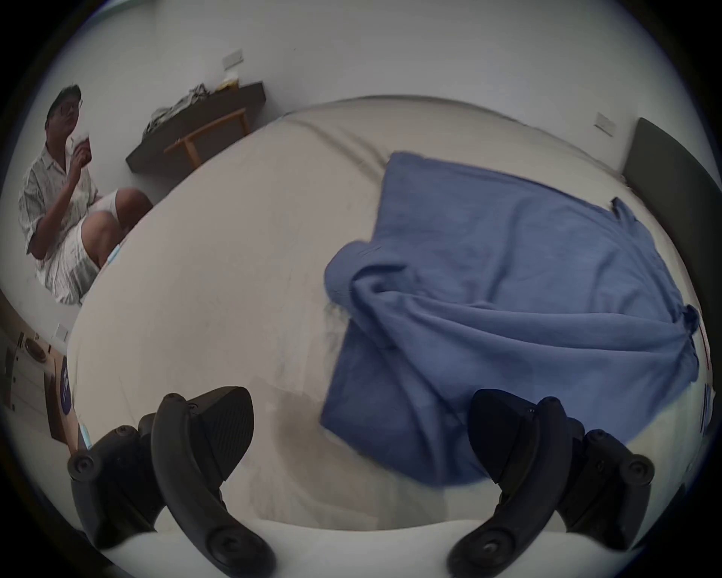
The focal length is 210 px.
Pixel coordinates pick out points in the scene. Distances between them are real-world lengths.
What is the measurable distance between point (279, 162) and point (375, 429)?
0.418 metres

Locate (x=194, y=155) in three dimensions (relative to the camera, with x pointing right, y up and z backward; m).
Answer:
(-0.690, 0.555, -0.584)

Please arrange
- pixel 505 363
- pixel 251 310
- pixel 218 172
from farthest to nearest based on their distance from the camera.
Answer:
pixel 218 172, pixel 251 310, pixel 505 363

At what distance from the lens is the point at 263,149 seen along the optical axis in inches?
16.32

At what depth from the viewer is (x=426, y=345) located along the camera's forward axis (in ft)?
0.338

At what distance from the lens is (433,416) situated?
0.292ft

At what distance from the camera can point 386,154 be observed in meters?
0.295

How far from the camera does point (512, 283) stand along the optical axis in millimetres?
139

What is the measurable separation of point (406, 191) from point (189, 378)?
274mm

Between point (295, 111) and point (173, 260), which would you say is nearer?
point (173, 260)

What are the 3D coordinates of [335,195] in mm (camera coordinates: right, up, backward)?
(-30, 110, -231)

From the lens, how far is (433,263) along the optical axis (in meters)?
0.154

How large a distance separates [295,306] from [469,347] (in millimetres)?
117

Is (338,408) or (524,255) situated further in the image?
(524,255)

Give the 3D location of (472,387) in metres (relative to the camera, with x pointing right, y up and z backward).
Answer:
(0.056, -0.050, -0.092)

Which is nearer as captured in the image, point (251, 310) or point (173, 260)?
point (251, 310)

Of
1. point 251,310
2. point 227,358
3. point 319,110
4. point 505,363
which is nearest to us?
point 505,363

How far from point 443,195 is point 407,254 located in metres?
0.106

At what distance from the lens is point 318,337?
0.441 feet

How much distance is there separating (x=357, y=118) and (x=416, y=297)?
632 millimetres

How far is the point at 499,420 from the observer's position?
61 millimetres

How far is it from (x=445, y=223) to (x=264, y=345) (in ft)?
0.597

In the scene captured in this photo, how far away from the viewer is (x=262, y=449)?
9.4 cm
